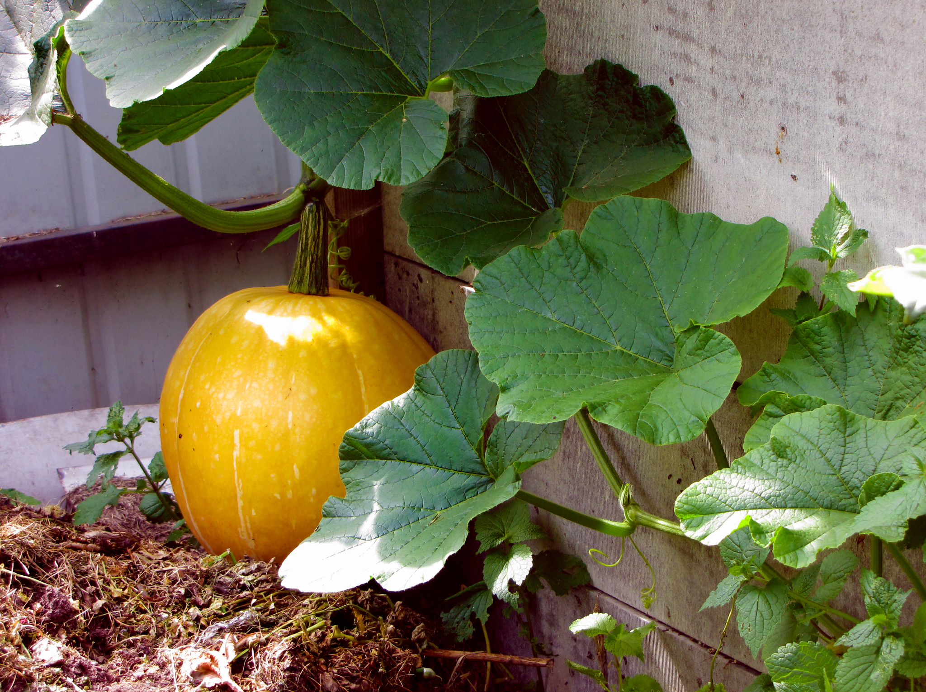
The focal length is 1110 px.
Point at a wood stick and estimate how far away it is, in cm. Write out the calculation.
Pixel: (488, 657)
Edge pixels: (421, 651), (552, 663)
Span in pixels = √((552 - 421)² + (663 - 651)²) = 132 px
Real span ≈ 11.8 cm
Depth = focal length · real span / span in pixels = 1110 · 11.8 / 132 = 99.2 cm
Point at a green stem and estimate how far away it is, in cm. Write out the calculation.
Pixel: (183, 198)
Edge pixels: (52, 120), (287, 222)
Span in pixels = √((287 - 52)² + (222 - 120)²) = 256 px
Real span ≈ 24.3 cm
Depth = focal length · real span / span in pixels = 1110 · 24.3 / 256 = 105.4 cm
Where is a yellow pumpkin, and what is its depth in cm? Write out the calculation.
Pixel: (275, 409)
Edge pixels: (191, 529), (355, 294)
Span in pixels = √((355 - 191)² + (529 - 294)²) = 287 px
Real span ≈ 27.5 cm
Depth = focal length · real span / span in pixels = 1110 · 27.5 / 287 = 106.4 cm
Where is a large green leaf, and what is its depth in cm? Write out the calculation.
Pixel: (624, 319)
Edge pixels: (483, 363), (782, 266)
Span in pixels = √((782 - 483)² + (363 - 266)²) = 314 px
Real span ≈ 24.5 cm
Depth = focal length · real span / span in pixels = 1110 · 24.5 / 314 = 86.6 cm
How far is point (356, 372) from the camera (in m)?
1.07
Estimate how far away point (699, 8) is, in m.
0.87
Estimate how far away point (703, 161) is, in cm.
89.7
